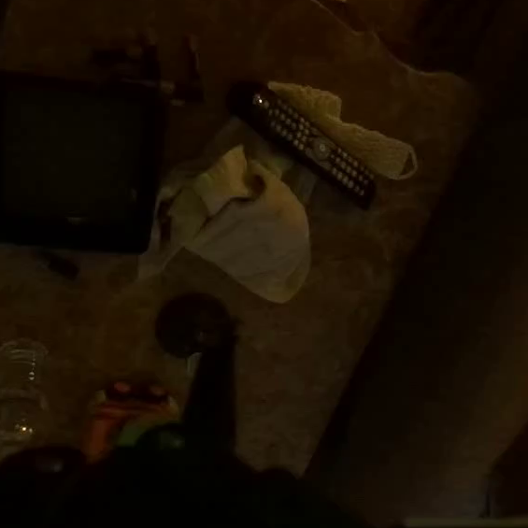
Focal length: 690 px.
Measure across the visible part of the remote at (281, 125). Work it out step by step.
Physical span: about 20.7 cm
Opposite edges: (232, 87), (373, 195)
Apparent span = sqrt((373 - 232)^2 + (195 - 87)^2) = 178 px
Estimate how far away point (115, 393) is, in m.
0.86
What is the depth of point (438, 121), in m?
0.82
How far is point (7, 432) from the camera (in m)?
0.69
